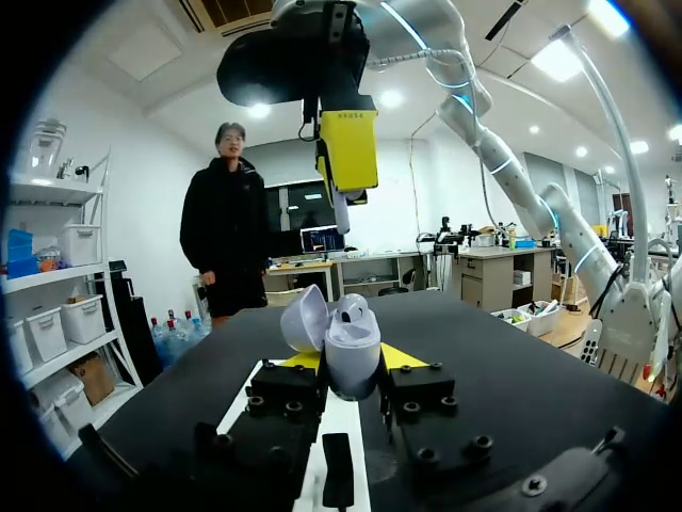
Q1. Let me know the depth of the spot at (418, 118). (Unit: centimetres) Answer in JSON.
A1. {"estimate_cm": 242}

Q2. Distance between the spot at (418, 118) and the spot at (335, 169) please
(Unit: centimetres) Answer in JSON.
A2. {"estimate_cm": 307}

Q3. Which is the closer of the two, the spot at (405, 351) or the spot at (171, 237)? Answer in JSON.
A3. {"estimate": "spot at (405, 351)"}

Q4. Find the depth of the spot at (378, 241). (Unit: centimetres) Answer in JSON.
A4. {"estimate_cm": 302}

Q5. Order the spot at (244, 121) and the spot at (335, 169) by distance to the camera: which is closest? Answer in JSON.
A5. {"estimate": "spot at (335, 169)"}

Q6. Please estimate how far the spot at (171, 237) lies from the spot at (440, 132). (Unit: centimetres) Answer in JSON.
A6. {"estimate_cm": 378}

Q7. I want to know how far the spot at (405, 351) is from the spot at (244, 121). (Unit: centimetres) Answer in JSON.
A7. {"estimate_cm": 282}

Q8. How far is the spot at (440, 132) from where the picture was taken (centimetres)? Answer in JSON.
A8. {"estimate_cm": 275}

